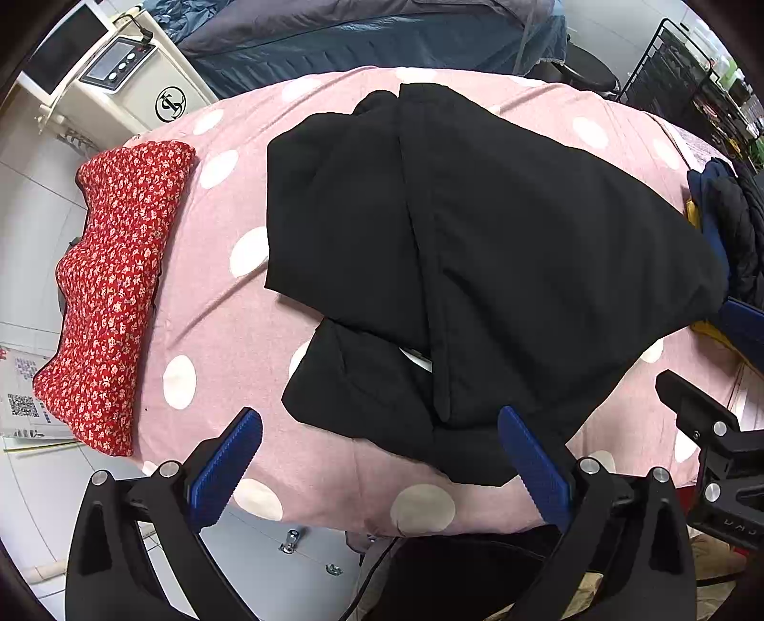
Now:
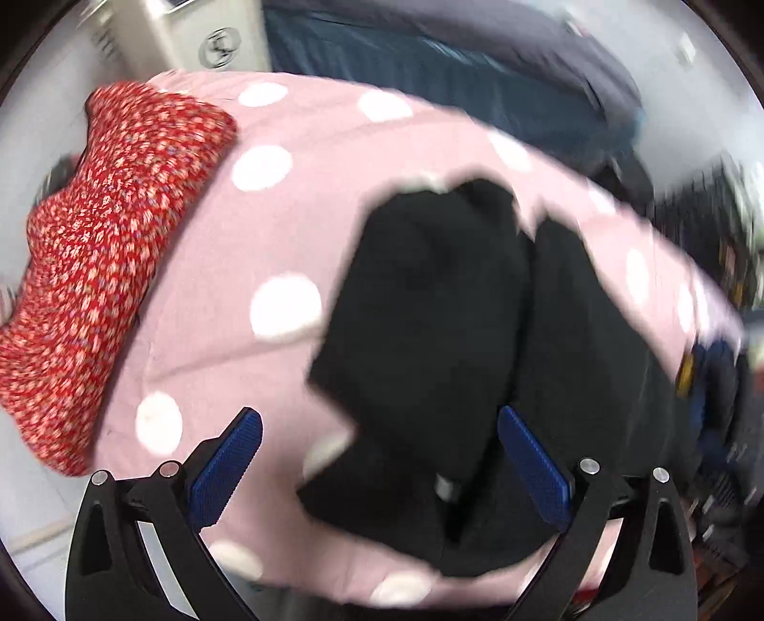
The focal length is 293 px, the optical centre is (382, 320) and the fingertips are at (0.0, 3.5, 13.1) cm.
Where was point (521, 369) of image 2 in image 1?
[409, 196]
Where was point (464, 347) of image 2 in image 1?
[358, 204]
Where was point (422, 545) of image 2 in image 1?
[415, 440]
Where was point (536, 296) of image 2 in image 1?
[400, 137]
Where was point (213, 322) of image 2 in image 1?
[205, 282]
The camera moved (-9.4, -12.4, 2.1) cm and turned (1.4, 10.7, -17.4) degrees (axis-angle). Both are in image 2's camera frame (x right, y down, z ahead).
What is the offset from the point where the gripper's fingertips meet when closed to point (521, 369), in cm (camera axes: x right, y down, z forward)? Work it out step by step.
Same point in image 1: (409, 196)
Lens distortion: too large to triangulate
Estimated depth ~ 20.0 cm
Right of the camera ~ 10.4 cm
Down from the camera ~ 3.7 cm
From the fingertips = (right, down, depth) - fingertips = (10.4, 3.7, 20.0) - (0.0, 3.5, 13.1) = (10.4, 0.2, 6.9) cm
Would the fingertips close on that exact spot? no
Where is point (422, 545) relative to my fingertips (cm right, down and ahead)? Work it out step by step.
Same point in image 1: (415, 440)
Lens distortion: too large to triangulate
Estimated depth ~ 22.5 cm
Right of the camera ~ 3.9 cm
Down from the camera ~ 22.3 cm
From the fingertips = (right, down, depth) - fingertips = (3.9, 22.3, 22.5) - (0.0, 3.5, 13.1) = (3.9, 18.8, 9.4) cm
Would the fingertips close on that exact spot? no
